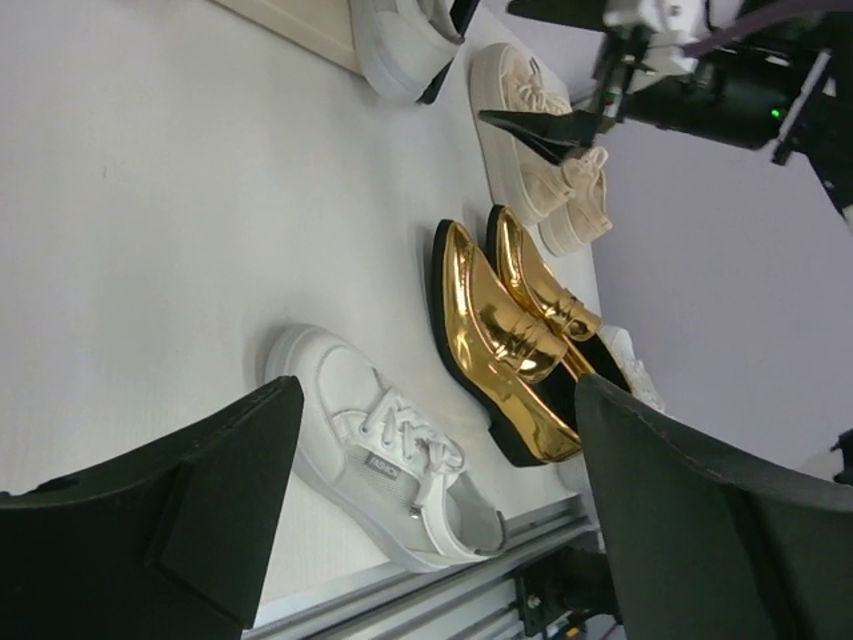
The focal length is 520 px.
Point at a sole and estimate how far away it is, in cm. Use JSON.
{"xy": [501, 430], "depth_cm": 55.9}
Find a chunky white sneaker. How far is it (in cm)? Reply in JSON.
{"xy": [371, 454], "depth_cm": 36.4}
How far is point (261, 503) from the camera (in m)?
0.118
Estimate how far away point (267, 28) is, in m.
0.430
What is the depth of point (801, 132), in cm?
31.9
